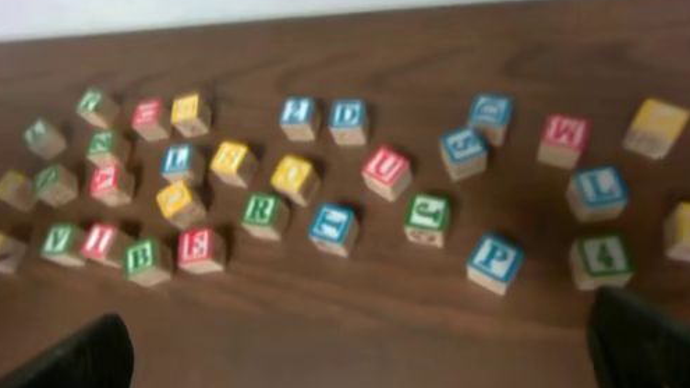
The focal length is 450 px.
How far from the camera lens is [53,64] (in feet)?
2.035

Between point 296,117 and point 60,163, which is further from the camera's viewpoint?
point 60,163

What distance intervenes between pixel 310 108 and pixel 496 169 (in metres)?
0.182

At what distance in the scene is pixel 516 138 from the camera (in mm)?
402

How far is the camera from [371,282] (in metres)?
0.376

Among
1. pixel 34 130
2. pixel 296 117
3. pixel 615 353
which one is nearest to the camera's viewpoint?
pixel 615 353

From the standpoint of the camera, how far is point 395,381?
13.35 inches

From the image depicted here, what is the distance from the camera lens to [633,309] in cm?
8.1

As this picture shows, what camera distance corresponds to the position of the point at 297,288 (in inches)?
15.31

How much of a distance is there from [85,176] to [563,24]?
1.768ft

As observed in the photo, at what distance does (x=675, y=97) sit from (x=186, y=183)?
45.7 centimetres

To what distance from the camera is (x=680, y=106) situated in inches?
14.88

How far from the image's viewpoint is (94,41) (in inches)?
24.54

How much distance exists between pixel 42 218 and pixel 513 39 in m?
0.539

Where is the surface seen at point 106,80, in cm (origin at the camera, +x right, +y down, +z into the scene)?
(-31.0, -14.8, 57.7)

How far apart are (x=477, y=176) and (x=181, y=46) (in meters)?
0.409

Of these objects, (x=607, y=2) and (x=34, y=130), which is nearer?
(x=607, y=2)

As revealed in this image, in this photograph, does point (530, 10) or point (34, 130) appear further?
point (34, 130)

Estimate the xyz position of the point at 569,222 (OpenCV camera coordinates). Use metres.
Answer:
(0.178, 0.022, 0.359)

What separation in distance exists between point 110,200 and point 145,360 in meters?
0.171

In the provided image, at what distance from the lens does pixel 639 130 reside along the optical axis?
0.352 meters

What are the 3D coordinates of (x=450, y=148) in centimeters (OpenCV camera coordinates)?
(8.9, -3.8, 37.8)

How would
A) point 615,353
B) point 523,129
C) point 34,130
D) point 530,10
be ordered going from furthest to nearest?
point 34,130, point 530,10, point 523,129, point 615,353
